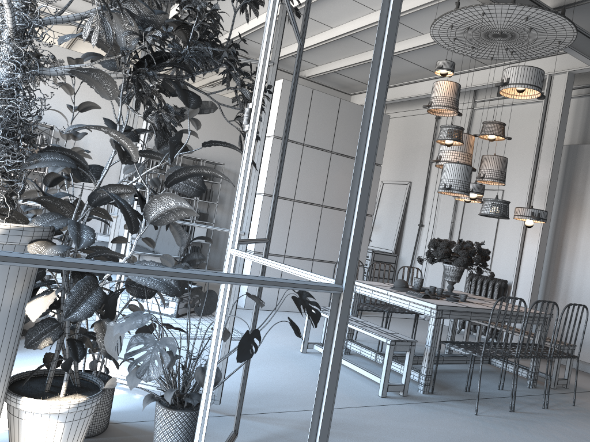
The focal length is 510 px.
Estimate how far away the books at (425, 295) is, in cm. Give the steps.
Opposite edges: (406, 292), (439, 299)
Actual size ≈ 32.3 cm
Size in the image = √((439 − 406)² + (299 − 292)²) = 34 px
Distance = focal length × actual size / size in the image = 510 × 32.3 / 34 = 484.5 cm
